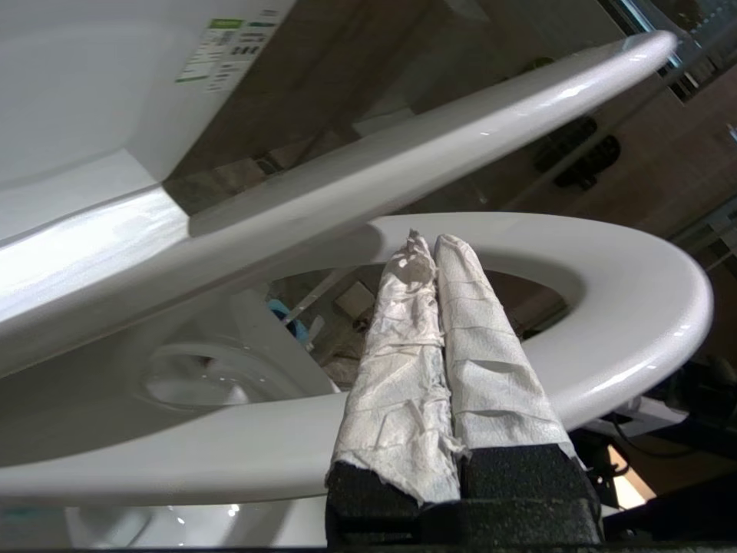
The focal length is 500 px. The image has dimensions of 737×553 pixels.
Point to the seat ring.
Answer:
[627, 307]

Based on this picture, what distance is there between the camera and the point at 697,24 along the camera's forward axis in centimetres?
134.8

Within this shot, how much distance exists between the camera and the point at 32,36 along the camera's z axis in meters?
0.291

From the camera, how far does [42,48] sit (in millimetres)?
304

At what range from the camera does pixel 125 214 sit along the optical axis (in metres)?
0.535

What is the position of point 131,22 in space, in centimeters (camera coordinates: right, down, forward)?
(-16.0, -17.2, 34.3)

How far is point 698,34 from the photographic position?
135.2 centimetres

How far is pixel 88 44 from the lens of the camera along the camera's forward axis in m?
0.329

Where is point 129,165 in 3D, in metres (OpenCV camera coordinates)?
(-0.236, -0.110, 0.500)

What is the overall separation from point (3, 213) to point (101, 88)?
134 mm

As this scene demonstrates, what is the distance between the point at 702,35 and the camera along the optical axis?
1348 millimetres

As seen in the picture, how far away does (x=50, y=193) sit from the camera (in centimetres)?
43.4
